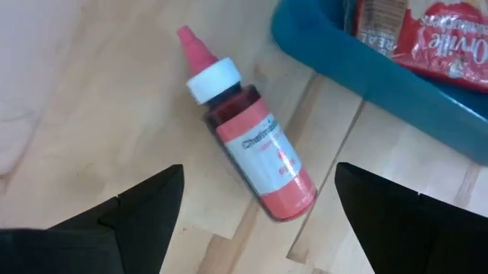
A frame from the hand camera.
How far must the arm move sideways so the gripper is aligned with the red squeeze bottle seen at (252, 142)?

6 mm left.

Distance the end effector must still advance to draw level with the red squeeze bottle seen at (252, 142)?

22 mm.

